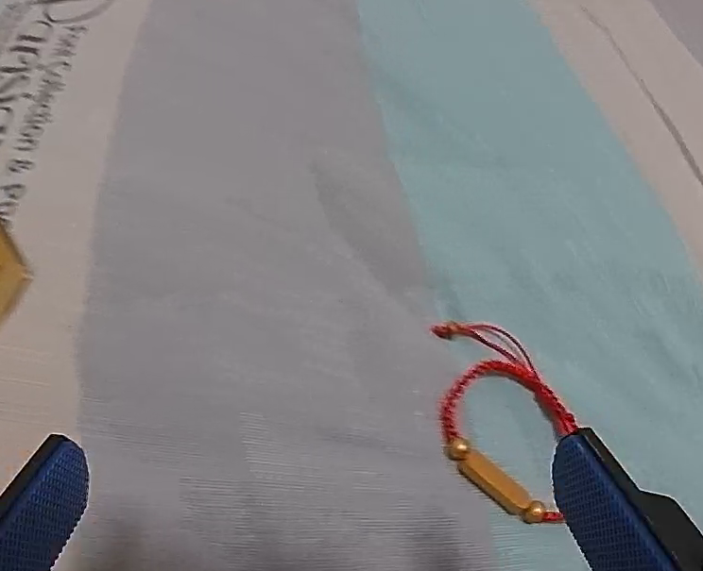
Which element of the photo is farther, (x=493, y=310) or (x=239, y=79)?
(x=239, y=79)

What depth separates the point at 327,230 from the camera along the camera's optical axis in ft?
0.836

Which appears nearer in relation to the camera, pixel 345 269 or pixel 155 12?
pixel 345 269

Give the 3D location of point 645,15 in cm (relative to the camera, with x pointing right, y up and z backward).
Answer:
(26.4, 23.8, -42.7)

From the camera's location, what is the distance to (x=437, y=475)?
0.646ft

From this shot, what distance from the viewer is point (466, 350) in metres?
0.225

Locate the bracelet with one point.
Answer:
(499, 429)

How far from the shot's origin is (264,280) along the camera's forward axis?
0.776 feet

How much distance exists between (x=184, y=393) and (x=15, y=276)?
9.0cm

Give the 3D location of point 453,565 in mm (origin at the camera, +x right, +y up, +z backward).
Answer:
(36, -96, -181)

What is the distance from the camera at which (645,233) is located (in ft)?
0.895

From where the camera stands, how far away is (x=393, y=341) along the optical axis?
8.89 inches

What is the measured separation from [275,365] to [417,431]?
58 mm

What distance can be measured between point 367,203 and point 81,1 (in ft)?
0.948

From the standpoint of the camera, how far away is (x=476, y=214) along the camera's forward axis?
0.882ft

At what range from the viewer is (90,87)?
0.303 metres

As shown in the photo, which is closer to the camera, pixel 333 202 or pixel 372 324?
pixel 372 324

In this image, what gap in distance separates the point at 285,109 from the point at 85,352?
0.166m
